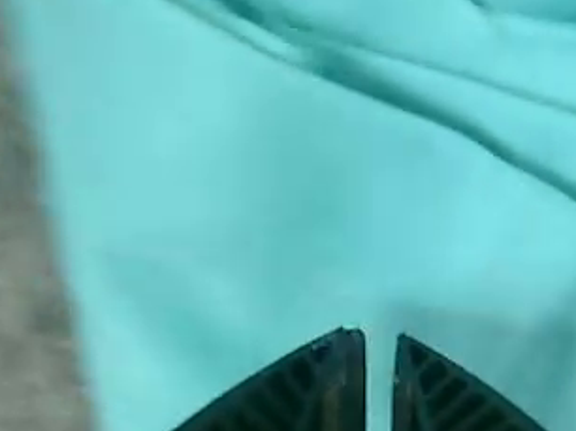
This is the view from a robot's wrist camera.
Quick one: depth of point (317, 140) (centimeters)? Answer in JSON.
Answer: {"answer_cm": 13.0}
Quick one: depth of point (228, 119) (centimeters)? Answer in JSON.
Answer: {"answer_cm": 13.0}
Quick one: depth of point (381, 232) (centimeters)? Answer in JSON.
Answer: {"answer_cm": 13.4}
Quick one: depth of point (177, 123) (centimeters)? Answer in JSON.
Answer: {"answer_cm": 13.3}
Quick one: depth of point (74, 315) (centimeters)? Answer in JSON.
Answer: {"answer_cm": 15.1}
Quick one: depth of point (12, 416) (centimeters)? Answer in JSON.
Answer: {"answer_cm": 15.9}
